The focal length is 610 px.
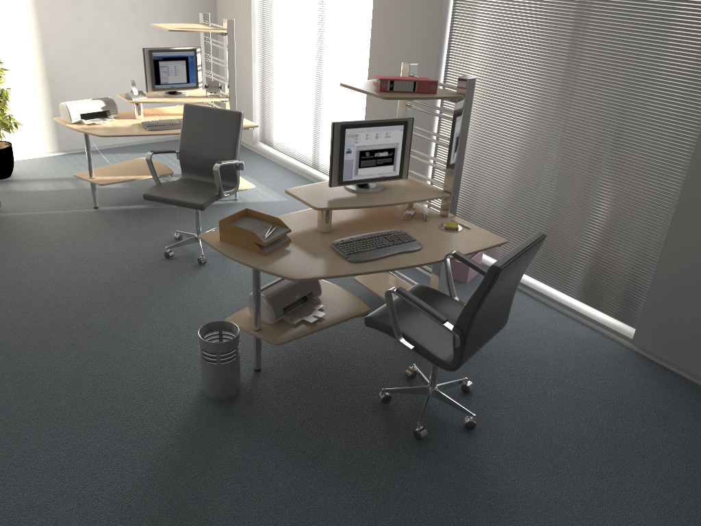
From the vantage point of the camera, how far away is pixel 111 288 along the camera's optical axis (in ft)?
13.6

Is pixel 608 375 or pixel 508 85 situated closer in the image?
pixel 608 375

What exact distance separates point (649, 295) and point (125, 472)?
122 inches

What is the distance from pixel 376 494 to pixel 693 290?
220 cm

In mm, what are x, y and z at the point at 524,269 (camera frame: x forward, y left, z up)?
(2870, -824, -31)

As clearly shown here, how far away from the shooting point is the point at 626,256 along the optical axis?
386 cm

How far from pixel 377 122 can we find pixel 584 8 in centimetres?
149

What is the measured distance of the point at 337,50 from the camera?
5643mm

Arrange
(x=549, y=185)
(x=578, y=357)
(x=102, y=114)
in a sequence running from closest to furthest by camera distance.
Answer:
1. (x=578, y=357)
2. (x=549, y=185)
3. (x=102, y=114)

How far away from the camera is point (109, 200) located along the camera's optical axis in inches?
218

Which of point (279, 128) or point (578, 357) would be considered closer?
point (578, 357)

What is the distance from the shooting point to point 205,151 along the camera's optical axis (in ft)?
15.1

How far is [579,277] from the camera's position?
13.7 ft

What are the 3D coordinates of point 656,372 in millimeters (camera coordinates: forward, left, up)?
(3659, -1847, -662)

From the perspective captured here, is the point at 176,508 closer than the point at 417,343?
Yes

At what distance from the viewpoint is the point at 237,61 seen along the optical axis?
6985mm

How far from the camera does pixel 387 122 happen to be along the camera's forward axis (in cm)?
346

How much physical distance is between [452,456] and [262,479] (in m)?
0.92

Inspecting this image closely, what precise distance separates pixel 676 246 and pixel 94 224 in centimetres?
431

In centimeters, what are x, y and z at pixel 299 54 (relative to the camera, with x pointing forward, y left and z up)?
(610, 51, 210)

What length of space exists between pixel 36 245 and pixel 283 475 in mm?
3034

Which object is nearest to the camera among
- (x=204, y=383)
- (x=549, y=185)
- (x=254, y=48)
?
(x=204, y=383)

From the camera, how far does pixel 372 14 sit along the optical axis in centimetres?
515
